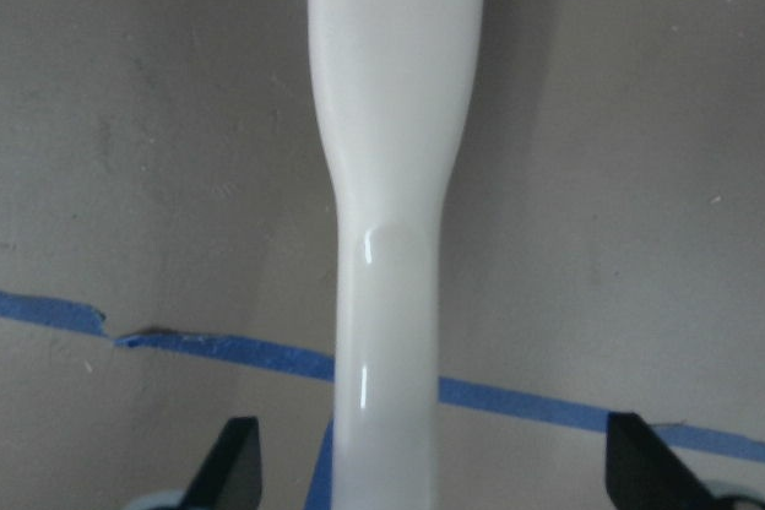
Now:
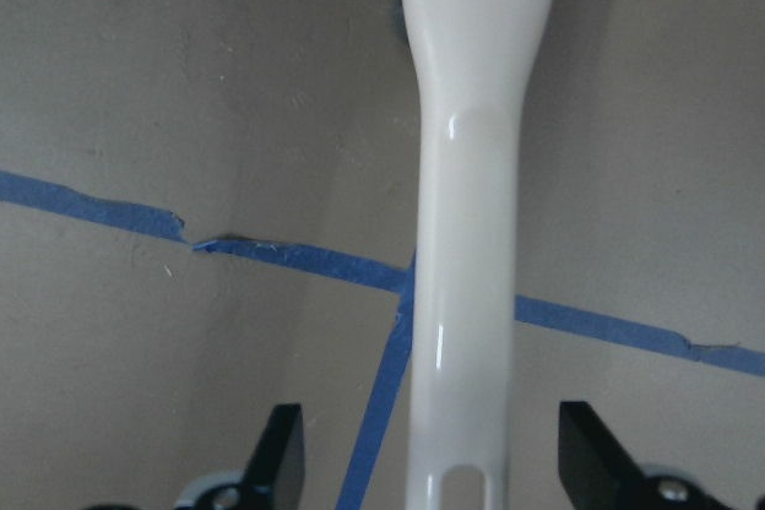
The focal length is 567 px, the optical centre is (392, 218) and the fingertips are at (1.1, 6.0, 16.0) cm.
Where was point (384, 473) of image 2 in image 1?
out of view
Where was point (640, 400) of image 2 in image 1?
[589, 480]
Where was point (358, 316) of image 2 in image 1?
[294, 408]
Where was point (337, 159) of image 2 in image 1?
[267, 249]
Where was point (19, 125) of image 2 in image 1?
out of view
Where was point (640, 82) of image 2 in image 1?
[573, 167]
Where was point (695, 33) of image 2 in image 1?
[626, 119]
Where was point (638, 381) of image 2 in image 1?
[585, 462]
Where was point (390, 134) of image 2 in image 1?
[322, 223]
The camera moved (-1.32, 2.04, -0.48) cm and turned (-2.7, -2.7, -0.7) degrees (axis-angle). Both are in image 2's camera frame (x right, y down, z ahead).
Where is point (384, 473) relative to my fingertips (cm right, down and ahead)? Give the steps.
Same point in image 1: out of view, so can't triangulate
Estimated depth: about 22.3 cm
Right of the camera = (x - centre x) * depth / focal length = (384 - 392) * 22.3 / 567 = -0.3 cm
Down from the camera = (y - centre y) * depth / focal length = (473 - 218) * 22.3 / 567 = 10.0 cm
Offset = (right, down, depth) - fingertips = (-0.3, 10.0, 22.3) - (1.1, 6.0, 16.0) = (-1.4, 4.0, 6.3) cm
Is that point where the fingertips would close? no
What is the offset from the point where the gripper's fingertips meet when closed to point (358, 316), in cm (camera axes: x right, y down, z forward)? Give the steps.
Same point in image 1: (294, 408)
Lens distortion: small
Corrected for the turn = (294, 408) rotated by (2.7, 2.7, 0.7) degrees = (320, 376)
Shift in y = 376 - 316 = 60 px
Pixels from centre = 376 - 218 = 158 px
Depth = (focal length * move down - pixels from centre * move ahead) / shift = (567 * 2.04 - 158 * (-0.48)) / 60 = (1156.68 - (-75.84)) / 60 = 1232.52 / 60 = 20.5 cm
Right of the camera = (x - centre x) * depth / focal length = (358 - 392) * 20.5 / 567 = -1.2 cm
Down from the camera = (y - centre y) * depth / focal length = (316 - 218) * 20.5 / 567 = 3.5 cm
Offset = (right, down, depth) - fingertips = (-1.2, 3.5, 20.5) - (1.1, 6.0, 16.0) = (-2.3, -2.5, 4.5) cm
Is that point where the fingertips would close? no
